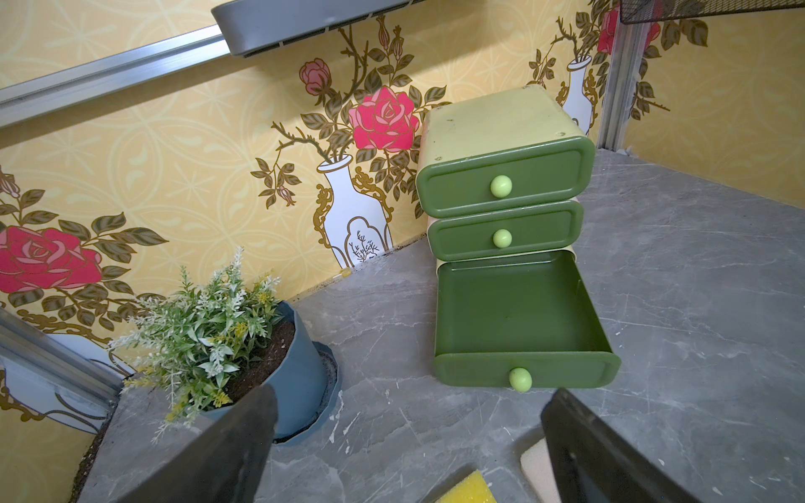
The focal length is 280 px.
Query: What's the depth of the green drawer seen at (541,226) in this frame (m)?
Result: About 0.344 meters.
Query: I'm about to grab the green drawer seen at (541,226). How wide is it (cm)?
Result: About 5.6 centimeters.
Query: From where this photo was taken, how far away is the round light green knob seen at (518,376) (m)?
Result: About 0.303 meters.
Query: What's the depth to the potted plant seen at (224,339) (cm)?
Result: About 28.0 centimeters.
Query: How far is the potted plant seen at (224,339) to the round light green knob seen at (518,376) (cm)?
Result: About 30.6 centimeters.
